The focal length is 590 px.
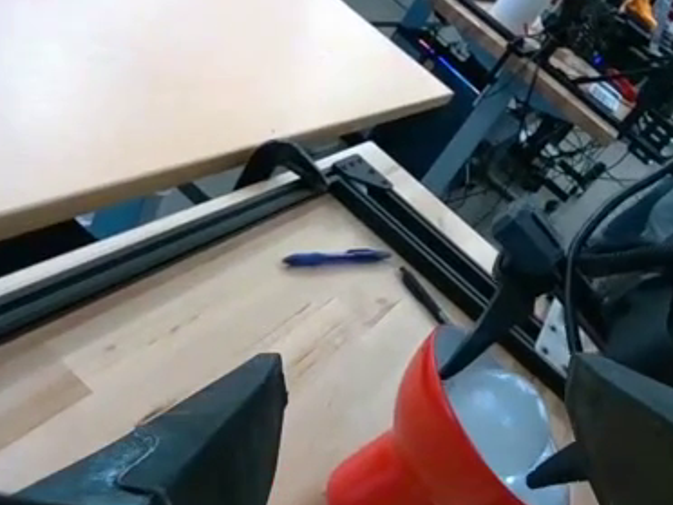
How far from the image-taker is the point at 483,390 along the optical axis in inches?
12.40

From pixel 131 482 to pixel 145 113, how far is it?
1.857 ft

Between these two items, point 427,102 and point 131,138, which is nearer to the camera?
point 131,138

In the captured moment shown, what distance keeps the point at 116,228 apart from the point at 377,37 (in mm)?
819

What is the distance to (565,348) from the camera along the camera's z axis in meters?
0.640

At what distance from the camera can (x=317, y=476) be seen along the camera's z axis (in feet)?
1.293

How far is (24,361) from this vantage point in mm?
356

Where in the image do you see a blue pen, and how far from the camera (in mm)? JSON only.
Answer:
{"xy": [337, 259], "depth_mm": 578}

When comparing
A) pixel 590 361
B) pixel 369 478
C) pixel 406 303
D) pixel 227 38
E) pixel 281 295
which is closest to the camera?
pixel 590 361

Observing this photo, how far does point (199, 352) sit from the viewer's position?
0.423 meters

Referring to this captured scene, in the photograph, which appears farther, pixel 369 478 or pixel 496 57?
pixel 496 57

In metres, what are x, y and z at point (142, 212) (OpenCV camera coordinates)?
(-0.166, -0.034, 0.520)

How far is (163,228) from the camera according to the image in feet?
1.584

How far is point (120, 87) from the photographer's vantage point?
58.9cm

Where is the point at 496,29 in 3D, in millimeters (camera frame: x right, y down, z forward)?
(564, -780, 2056)

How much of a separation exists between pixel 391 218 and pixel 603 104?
65.85 inches

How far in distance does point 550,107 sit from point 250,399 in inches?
82.63

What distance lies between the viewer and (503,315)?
0.288 metres
